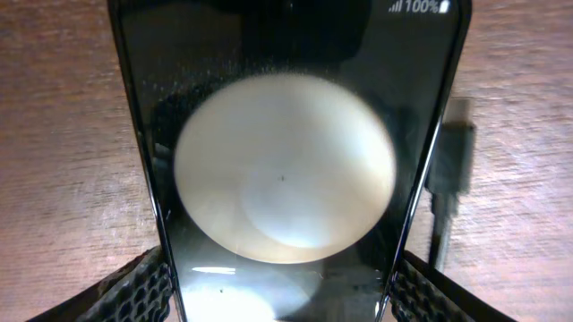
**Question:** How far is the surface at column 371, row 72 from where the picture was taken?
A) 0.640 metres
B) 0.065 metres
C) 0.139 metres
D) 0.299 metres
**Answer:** B) 0.065 metres

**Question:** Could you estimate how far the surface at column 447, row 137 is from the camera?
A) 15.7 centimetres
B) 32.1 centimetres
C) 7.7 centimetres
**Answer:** C) 7.7 centimetres

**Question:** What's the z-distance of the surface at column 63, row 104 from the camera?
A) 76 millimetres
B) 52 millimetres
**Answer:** A) 76 millimetres

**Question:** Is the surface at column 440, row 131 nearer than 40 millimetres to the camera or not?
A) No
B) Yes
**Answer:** A) No

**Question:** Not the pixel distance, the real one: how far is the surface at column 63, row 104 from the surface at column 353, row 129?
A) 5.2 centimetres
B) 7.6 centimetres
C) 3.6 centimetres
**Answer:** B) 7.6 centimetres

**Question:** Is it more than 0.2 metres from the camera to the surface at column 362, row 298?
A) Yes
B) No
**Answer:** B) No

